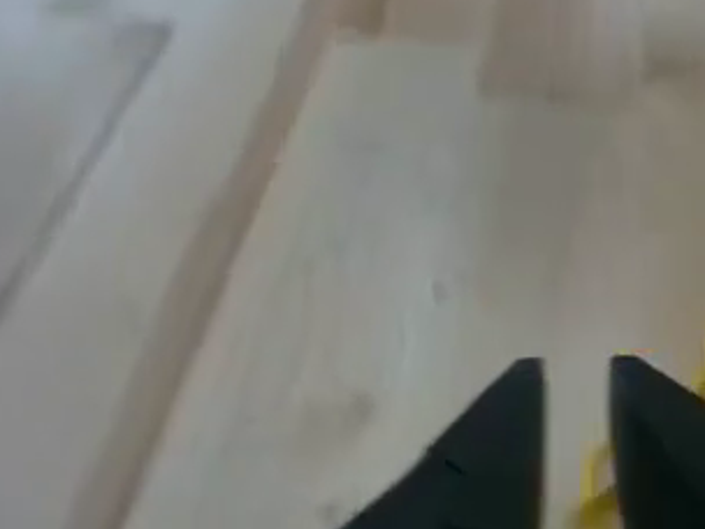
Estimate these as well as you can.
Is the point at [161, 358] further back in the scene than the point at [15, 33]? nope
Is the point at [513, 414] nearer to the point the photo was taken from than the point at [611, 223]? yep
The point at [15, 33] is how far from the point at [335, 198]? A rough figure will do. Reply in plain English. Just about 0.12 m.
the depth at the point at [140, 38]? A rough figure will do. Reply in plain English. Roughly 0.22 m.
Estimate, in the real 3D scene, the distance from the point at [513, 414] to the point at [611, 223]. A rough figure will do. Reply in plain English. Approximately 0.09 m.
